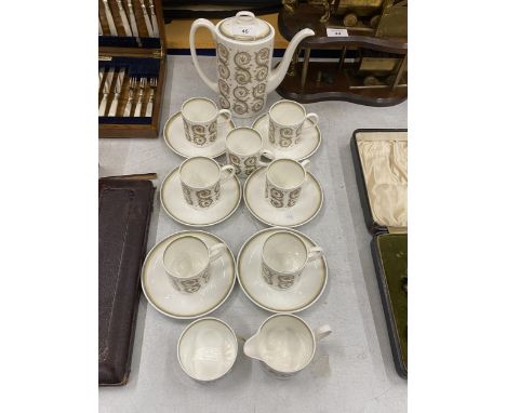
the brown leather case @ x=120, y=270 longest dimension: 29.1 cm
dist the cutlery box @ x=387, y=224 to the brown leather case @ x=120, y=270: 41.3 cm
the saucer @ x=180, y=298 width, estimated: 13.1 cm
